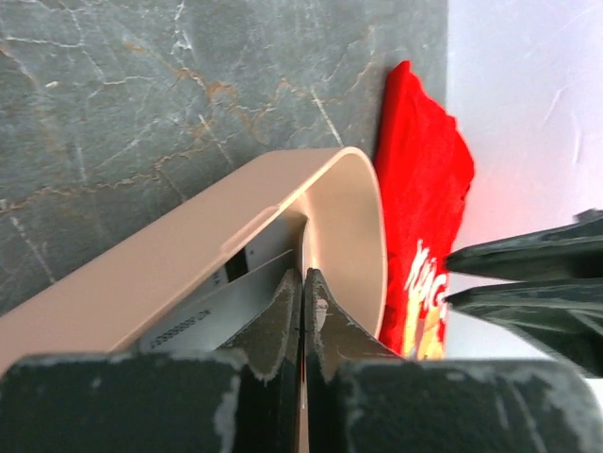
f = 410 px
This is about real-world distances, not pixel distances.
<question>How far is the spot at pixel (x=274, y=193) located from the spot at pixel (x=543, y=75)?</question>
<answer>55.5 cm.</answer>
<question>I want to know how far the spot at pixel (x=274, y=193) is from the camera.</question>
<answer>12.3 cm.</answer>
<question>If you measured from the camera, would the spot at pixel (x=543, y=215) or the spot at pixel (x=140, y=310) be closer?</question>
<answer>The spot at pixel (x=140, y=310).</answer>
